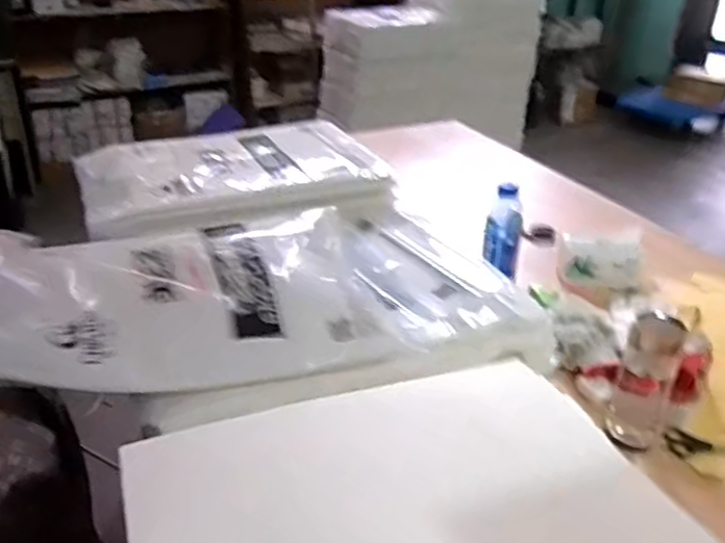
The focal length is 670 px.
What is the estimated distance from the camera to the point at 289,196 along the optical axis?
1291 millimetres

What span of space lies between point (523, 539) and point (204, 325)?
0.463 m

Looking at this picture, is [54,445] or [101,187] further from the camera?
[101,187]

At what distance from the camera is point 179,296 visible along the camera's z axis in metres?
0.896

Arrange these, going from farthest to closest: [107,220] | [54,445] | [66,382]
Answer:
1. [107,220]
2. [54,445]
3. [66,382]

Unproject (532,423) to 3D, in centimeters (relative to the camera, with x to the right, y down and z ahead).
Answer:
(19.1, 17.2, 76.1)

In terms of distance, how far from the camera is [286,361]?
88.4 centimetres

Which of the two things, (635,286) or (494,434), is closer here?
(494,434)

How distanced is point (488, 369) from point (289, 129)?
934 mm

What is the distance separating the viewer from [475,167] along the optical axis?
1.852 m

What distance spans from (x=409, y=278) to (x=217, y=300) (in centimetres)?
35.1

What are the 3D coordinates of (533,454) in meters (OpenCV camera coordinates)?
(0.185, 0.198, 0.733)

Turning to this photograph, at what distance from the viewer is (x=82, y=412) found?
1.129 m

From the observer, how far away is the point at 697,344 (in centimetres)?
111.9

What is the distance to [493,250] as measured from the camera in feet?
4.173

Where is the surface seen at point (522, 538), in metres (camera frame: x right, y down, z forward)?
(0.161, 0.270, 0.682)

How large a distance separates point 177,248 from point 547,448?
589 millimetres

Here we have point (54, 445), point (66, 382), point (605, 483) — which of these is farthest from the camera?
point (54, 445)

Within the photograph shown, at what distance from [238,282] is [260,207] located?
14.32 inches

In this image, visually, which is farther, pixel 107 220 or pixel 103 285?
pixel 107 220

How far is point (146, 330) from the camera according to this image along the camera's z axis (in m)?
0.859

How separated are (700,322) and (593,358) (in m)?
0.274

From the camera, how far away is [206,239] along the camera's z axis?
1006mm
